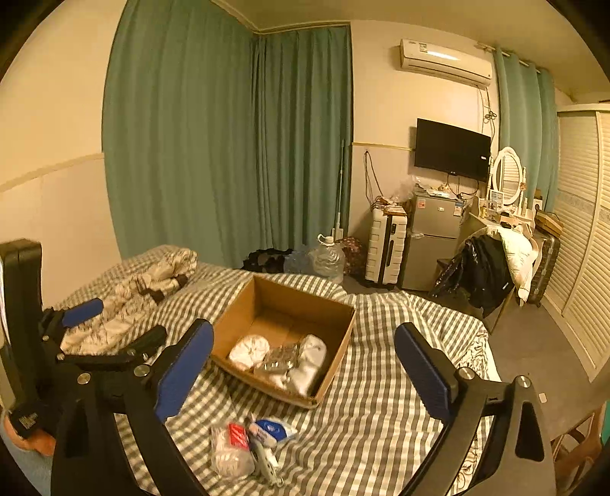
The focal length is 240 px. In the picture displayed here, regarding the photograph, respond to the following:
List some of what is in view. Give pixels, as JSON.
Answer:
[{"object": "cardboard box", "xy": [339, 343]}, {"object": "clear packet", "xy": [231, 450]}]

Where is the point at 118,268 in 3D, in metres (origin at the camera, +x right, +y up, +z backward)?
(-0.635, -0.039, -0.619)

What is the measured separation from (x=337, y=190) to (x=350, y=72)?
3.869 feet

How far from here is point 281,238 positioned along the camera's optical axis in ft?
8.201

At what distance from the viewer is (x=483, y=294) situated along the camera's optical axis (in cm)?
91.7

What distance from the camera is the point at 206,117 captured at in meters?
1.337

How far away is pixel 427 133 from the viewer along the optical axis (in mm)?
1601

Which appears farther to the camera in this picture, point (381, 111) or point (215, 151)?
point (381, 111)

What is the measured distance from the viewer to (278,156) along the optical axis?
2144 millimetres

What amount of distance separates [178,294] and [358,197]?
185.6 centimetres

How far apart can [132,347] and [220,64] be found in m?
1.991

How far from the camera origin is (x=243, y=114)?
179.4 centimetres

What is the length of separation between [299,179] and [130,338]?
200.8 cm

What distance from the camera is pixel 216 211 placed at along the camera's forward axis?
1678 mm

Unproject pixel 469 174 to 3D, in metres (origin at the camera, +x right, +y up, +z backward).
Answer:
(1.455, 0.724, -1.616)

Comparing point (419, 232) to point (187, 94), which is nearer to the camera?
point (187, 94)

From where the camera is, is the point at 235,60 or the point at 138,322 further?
the point at 235,60

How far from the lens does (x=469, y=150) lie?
1527 millimetres
